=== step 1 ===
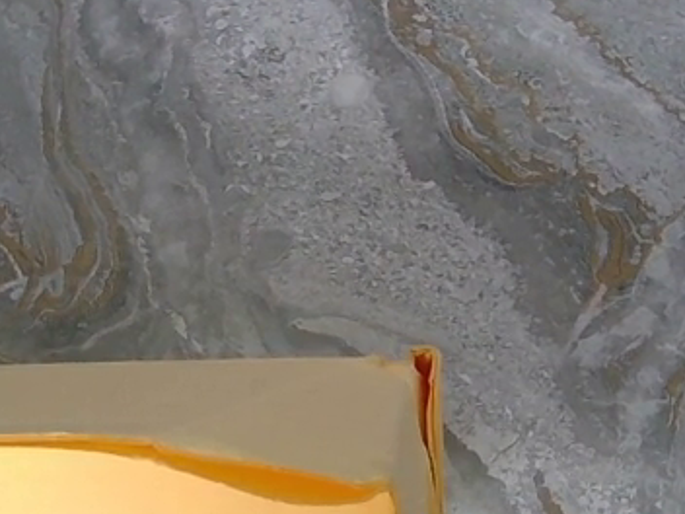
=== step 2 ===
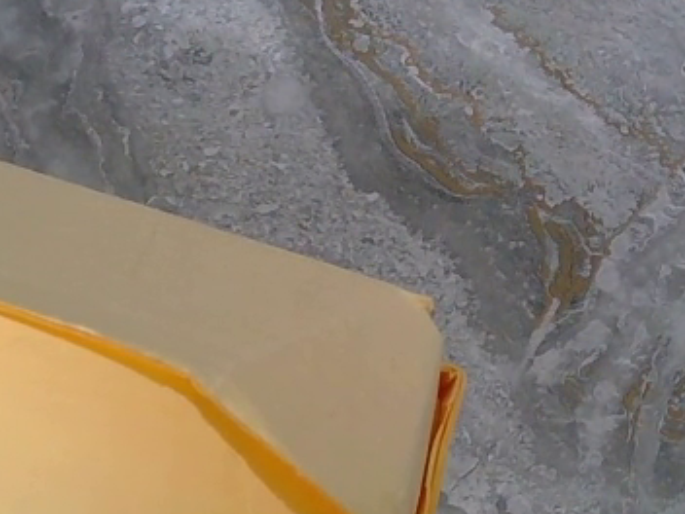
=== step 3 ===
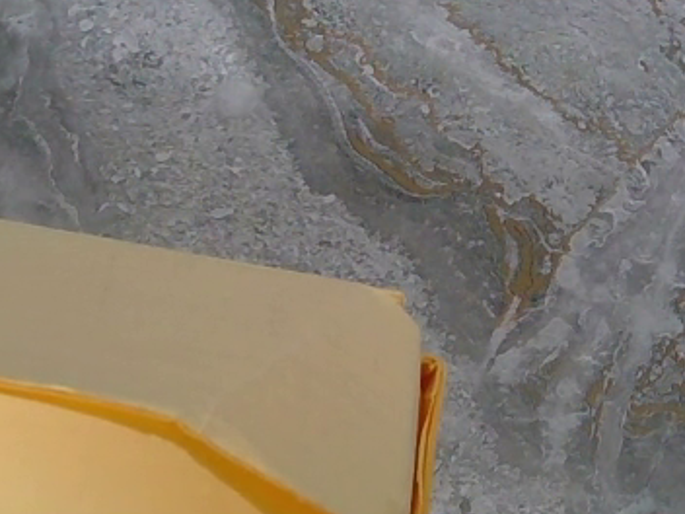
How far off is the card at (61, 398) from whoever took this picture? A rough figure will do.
about 8 cm

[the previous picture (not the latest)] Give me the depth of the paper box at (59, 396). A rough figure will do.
about 9 cm

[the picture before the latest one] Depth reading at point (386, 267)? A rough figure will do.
about 21 cm

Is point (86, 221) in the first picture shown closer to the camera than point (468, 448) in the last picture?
no

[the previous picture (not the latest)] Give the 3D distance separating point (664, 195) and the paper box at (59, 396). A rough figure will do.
about 19 cm

